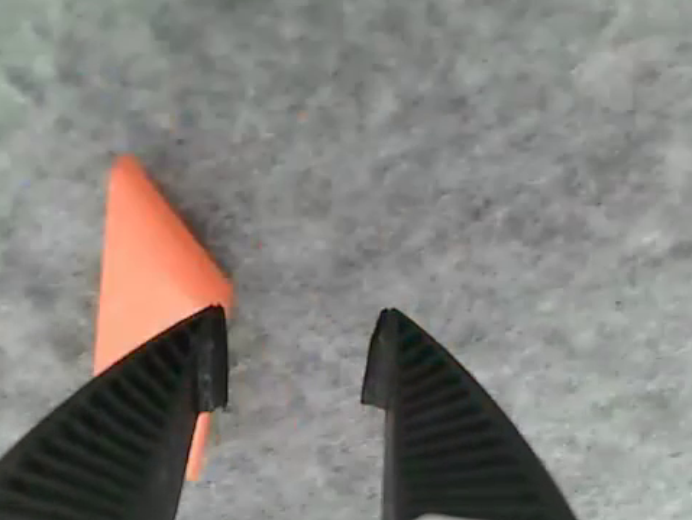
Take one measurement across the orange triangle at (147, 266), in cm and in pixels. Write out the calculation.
Real size ≈ 2.4 cm
Edges: (103, 263), (222, 273)
Size in the image = sqrt((222 - 103)^2 + (273 - 263)^2) = 119 px
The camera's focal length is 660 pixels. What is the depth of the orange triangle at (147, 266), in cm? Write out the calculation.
Depth = focal length * real size / size in the image = 660 * 2.4 / 119 = 13.3 cm
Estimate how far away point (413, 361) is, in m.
0.108
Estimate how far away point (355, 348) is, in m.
0.141
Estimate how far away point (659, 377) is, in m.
0.140
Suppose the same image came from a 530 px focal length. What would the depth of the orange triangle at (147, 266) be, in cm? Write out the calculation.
Depth = focal length * real size / size in the image = 530 * 2.4 / 119 = 10.7 cm
